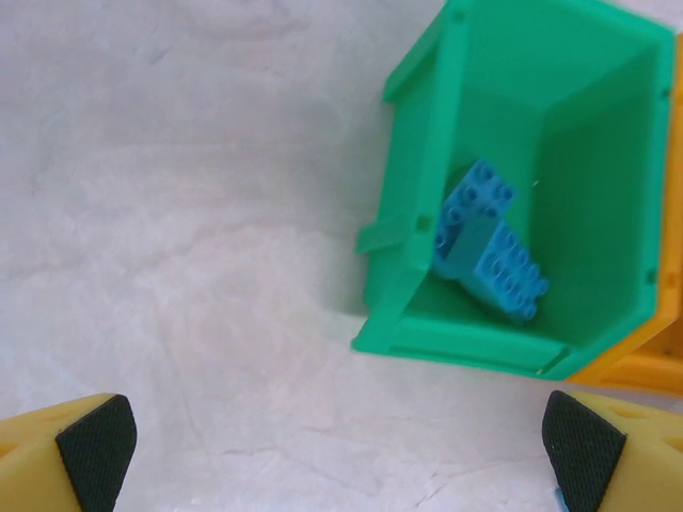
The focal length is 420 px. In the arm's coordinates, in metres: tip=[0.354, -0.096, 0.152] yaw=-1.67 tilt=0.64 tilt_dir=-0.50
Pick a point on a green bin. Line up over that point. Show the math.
Green bin: at (422, 149)
Going straight down, the gripper lands at: (267, 356)
Error right in the image ≈ 0.051 m
Error up in the image ≈ 0.086 m
Image right, in the arm's axes = (cos(yaw), sin(yaw)) = (cos(-1.67), sin(-1.67)) = (-0.099, -0.995)
Image up, in the arm's axes = (-sin(yaw), cos(yaw)) = (0.995, -0.099)
Move = error right · image right + error up · image up = 0.051 · (-0.099, -0.995) + 0.086 · (0.995, -0.099) = (0.081, -0.059) m
New position = tip + move = (0.354, -0.096) + (0.081, -0.059) = (0.435, -0.155) m
Distance to move = √(0.081² + (-0.059)²) = 0.100 m
Lined up already (within 0.02 m)? 0.100 ≥ 0.02, so no
